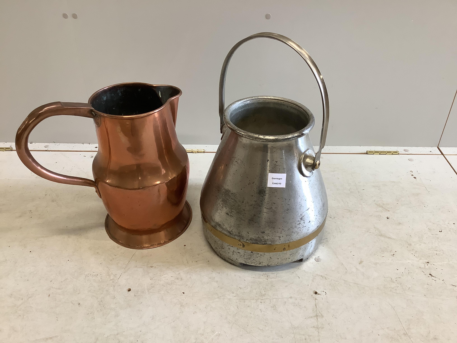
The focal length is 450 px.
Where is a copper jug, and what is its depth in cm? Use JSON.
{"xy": [128, 160], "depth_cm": 84.3}
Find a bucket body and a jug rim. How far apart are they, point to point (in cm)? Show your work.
Bucket body: at (264, 185), depth: about 79.7 cm
Jug rim: at (133, 115), depth: about 79.0 cm
Gap in the image plane: about 26.2 cm
Depth gap = 79.7 - 79.0 = 0.7 cm
Total distance = sqrt(gap in the image plane^2 + depth gap^2) = sqrt(26.2^2 + 0.7^2) = 26.2 cm
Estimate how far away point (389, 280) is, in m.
0.886
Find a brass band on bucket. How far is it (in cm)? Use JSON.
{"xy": [263, 246], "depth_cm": 82.6}
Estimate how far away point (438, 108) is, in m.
1.260
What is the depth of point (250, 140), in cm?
78.3
